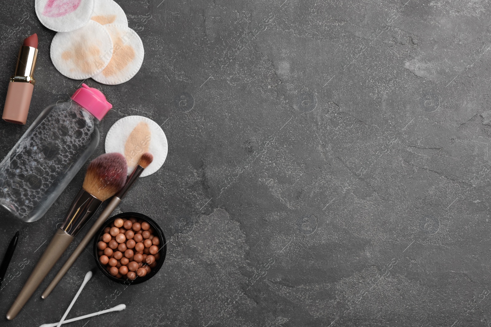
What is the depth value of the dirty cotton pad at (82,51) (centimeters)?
35.6
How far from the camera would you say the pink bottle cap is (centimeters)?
33.4
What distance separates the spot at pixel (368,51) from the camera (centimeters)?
39.0
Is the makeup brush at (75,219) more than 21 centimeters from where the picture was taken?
yes
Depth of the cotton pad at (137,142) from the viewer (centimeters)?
36.2
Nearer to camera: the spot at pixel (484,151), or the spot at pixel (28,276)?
spot at pixel (28,276)
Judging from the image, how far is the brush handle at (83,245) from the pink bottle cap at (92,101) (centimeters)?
12.7
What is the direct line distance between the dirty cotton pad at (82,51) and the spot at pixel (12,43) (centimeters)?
6.5
